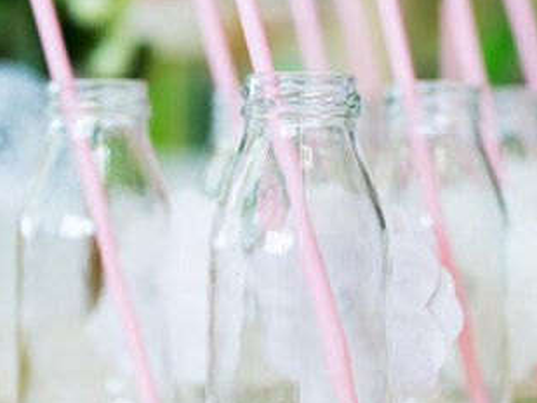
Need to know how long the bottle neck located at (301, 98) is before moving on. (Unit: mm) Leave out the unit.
37
